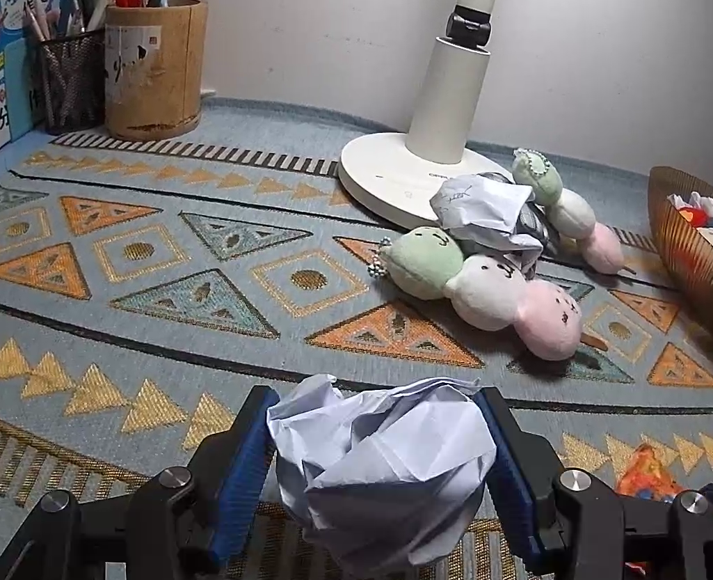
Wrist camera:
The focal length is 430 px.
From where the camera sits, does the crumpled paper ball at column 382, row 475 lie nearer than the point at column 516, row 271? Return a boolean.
true
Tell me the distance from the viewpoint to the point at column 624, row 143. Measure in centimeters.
37.8
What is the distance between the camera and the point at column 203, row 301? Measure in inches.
7.9
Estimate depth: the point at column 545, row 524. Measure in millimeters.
65
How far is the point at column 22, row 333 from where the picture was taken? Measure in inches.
6.3
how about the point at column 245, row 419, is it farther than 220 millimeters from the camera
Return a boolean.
false
